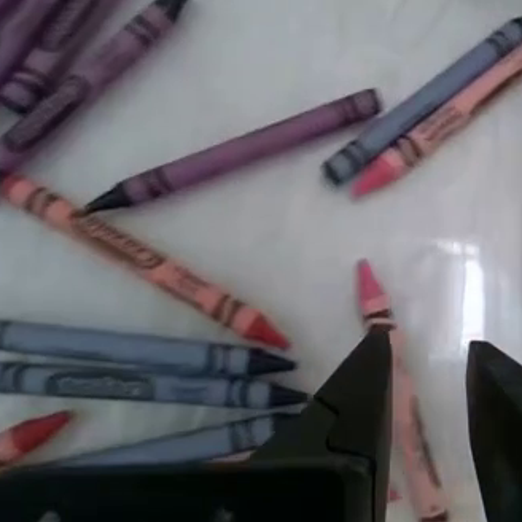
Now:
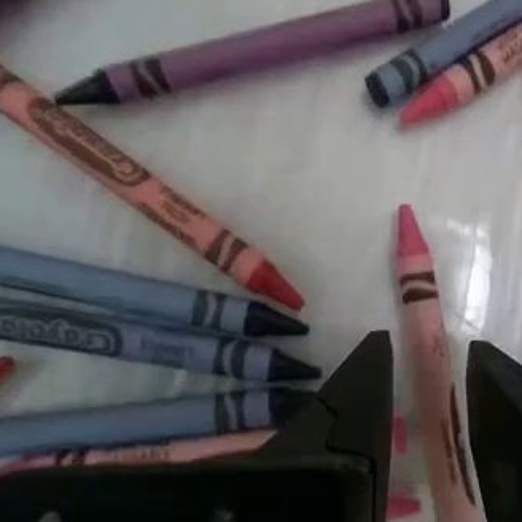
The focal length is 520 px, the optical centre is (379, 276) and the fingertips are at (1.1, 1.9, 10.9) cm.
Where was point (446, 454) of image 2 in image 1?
[414, 449]
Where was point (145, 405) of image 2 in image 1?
[174, 437]
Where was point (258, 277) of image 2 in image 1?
[254, 328]
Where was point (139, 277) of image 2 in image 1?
[161, 339]
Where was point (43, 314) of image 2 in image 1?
[93, 374]
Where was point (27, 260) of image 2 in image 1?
[76, 334]
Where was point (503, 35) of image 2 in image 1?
[424, 122]
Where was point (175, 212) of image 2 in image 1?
[186, 285]
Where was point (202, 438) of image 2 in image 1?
[222, 458]
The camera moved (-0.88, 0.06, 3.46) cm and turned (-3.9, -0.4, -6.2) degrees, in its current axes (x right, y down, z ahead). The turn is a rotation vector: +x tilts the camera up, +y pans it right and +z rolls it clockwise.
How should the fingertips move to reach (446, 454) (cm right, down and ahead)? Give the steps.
In image 1: (414, 449)
Lens distortion: small
With the camera's turn undone = (414, 449) rotated by (3.9, 0.4, 6.2) degrees = (400, 414)
Shift in x = 400 - 446 = -46 px
Pixels from centre = 400 - 379 = 21 px
Depth = (focal length * move right - pixels from centre * move ahead) / shift = (520 * (-0.88) - 21 * 3.46) / (-46) = (-457.6 - 72.66) / (-46) = -530.26 / (-46) = 11.5 cm
Right of the camera = (x - centre x) * depth / focal length = (446 - 379) * 11.5 / 520 = 1.5 cm
Down from the camera = (y - centre y) * depth / focal length = (454 - 276) * 11.5 / 520 = 3.9 cm
Offset = (right, down, depth) - fingertips = (1.5, 3.9, 11.5) - (1.1, 1.9, 10.9) = (0.4, 2.0, 0.6) cm
Between the fingers? no
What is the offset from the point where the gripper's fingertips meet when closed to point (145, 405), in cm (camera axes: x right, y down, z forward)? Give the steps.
In image 1: (174, 437)
Lens distortion: small
With the camera's turn undone = (174, 437) rotated by (3.9, 0.4, 6.2) degrees = (168, 376)
Shift in y = 376 - 405 = -29 px
Pixels from centre = 376 - 276 = 100 px
Depth = (focal length * move down - pixels from centre * move ahead) / shift = (520 * 0.06 - 100 * 3.46) / (-29) = (31.2 - 346) / (-29) = -314.8 / (-29) = 10.9 cm
Right of the camera = (x - centre x) * depth / focal length = (145 - 379) * 10.9 / 520 = -4.9 cm
Down from the camera = (y - centre y) * depth / focal length = (405 - 276) * 10.9 / 520 = 2.7 cm
Offset = (right, down, depth) - fingertips = (-4.9, 2.7, 10.9) - (1.1, 1.9, 10.9) = (-6.0, 0.8, 0.0) cm
Between the fingers? no
